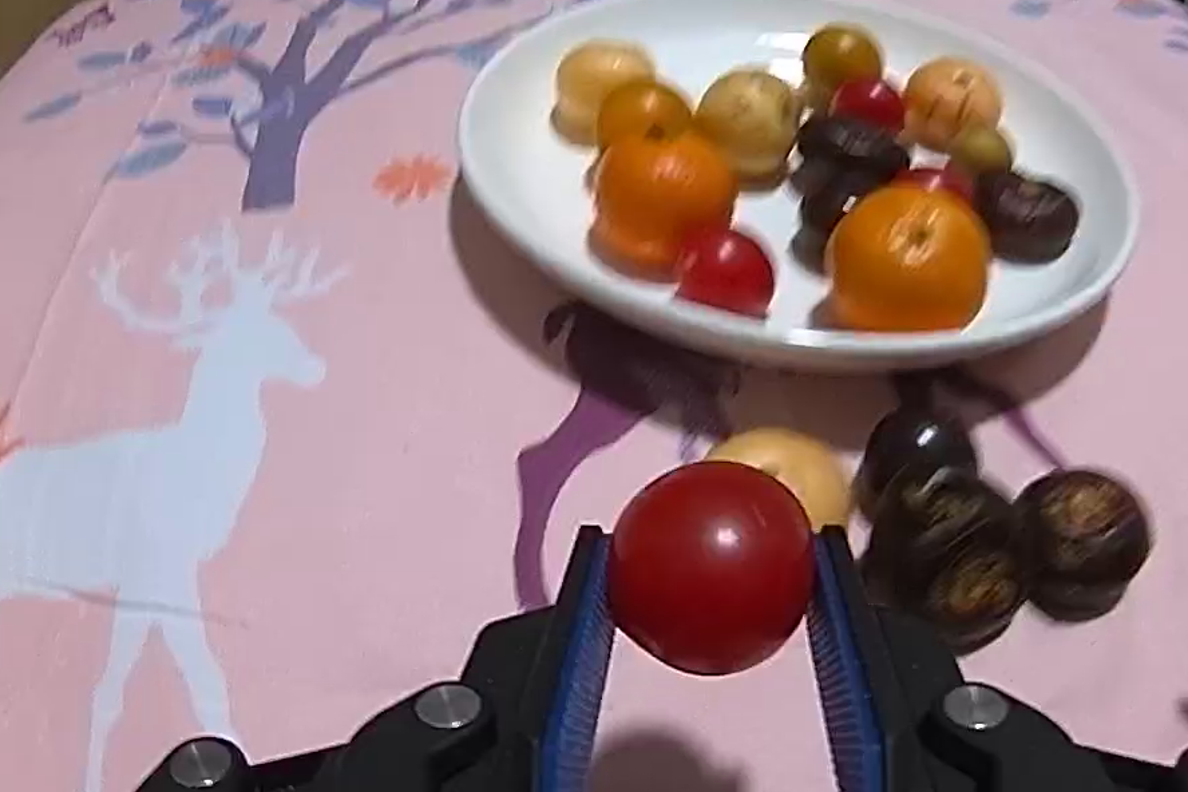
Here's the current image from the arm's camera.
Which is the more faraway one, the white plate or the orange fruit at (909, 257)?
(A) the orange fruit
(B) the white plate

(B)

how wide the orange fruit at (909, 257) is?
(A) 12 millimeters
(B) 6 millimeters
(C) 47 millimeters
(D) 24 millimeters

(C)

